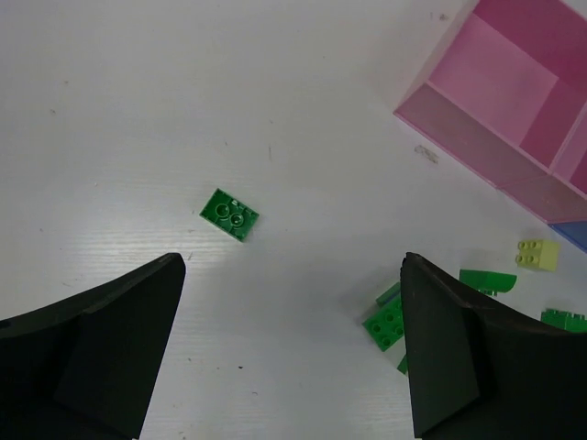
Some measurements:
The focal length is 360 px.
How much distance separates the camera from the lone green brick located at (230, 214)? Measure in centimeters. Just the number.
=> 35
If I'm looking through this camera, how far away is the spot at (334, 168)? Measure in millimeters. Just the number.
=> 383
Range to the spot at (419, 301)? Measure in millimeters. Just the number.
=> 110
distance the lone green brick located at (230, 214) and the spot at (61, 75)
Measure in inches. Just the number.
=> 9
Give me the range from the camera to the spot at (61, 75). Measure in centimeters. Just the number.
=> 35
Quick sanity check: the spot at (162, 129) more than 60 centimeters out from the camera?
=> No
